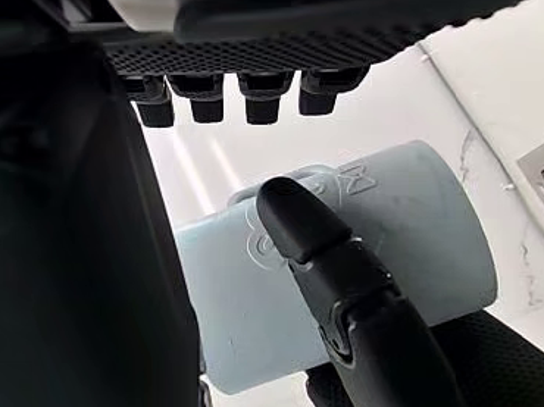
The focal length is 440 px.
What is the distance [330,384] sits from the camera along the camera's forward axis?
190 millimetres

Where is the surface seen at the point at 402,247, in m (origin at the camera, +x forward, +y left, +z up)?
(0.167, -0.046, -0.016)

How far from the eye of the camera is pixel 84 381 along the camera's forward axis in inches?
2.17

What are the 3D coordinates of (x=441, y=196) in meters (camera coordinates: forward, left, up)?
(0.168, -0.061, 0.003)

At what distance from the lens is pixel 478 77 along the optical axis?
569 millimetres

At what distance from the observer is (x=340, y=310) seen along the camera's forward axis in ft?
0.406

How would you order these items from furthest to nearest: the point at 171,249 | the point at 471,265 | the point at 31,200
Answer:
the point at 471,265 → the point at 171,249 → the point at 31,200

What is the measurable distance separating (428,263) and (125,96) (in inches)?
5.26

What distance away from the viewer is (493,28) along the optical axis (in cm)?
49.3

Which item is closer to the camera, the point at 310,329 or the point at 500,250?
the point at 310,329

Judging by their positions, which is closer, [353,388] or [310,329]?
[353,388]

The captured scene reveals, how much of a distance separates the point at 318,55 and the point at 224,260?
107 millimetres

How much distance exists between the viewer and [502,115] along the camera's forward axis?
22.08 inches

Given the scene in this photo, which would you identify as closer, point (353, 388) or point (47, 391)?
point (47, 391)

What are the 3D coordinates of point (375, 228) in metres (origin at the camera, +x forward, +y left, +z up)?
(0.168, -0.037, -0.009)

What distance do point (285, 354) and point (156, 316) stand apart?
11.8 centimetres

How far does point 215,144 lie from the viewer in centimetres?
75.6

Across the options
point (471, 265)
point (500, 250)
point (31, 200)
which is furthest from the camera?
point (500, 250)

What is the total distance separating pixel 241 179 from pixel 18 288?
0.692 m

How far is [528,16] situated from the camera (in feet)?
1.465

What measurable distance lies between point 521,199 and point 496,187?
3.2 cm

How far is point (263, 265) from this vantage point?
0.171 meters
